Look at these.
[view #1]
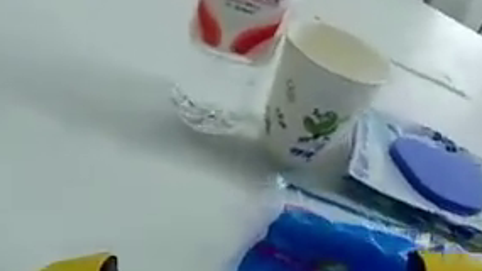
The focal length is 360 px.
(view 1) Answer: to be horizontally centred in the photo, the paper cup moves left.
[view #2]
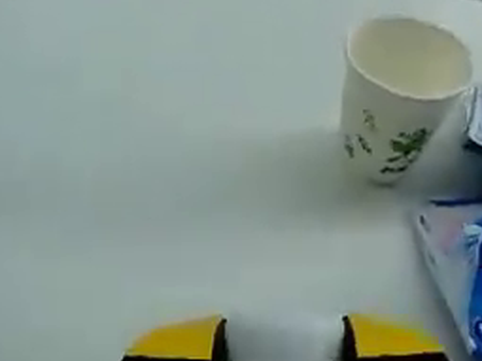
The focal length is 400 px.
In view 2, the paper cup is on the right.
